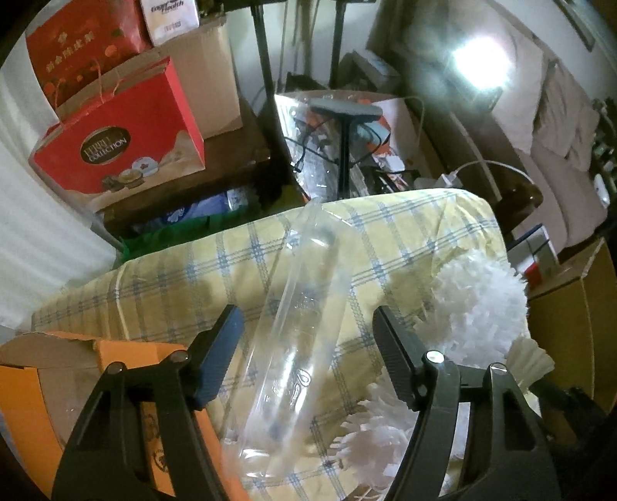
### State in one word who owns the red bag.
Unknown

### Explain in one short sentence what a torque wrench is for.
It tightens a bolt or nut to a set amount of torque.

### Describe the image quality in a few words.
Slightly hazy, with a bright glare spot

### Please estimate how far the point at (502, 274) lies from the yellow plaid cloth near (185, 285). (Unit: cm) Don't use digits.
twenty-four centimetres

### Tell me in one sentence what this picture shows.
A black two-fingered gripper is held over a table with a plaid cloth, on which lie a clear plastic container and some white, ruffled material, with boxes, a red bag and a sofa around it.

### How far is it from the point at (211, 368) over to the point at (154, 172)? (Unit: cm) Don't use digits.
forty-six centimetres

